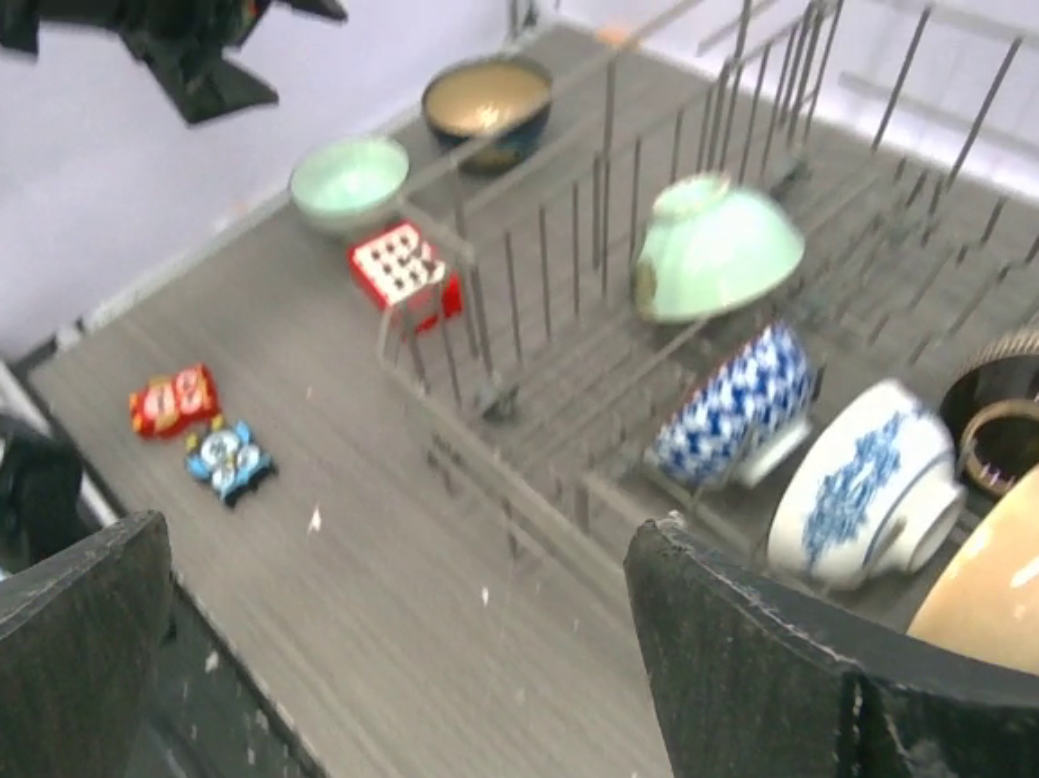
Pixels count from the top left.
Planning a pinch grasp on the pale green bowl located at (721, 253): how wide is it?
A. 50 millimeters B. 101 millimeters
B
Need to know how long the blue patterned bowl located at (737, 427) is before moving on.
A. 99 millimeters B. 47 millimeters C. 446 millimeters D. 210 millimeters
A
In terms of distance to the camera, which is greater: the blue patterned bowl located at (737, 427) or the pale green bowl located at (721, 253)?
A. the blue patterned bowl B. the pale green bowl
B
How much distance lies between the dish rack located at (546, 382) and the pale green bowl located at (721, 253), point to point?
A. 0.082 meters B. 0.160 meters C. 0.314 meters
B
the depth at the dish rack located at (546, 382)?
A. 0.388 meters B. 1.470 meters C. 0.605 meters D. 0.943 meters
C
